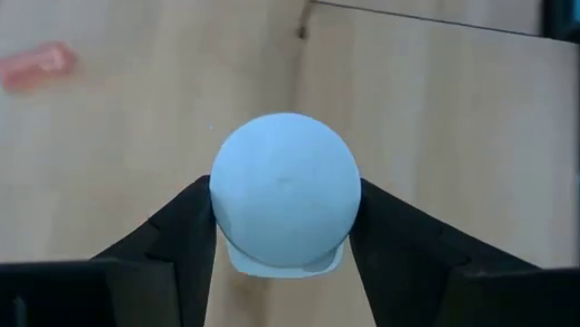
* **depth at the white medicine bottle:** 4 inches
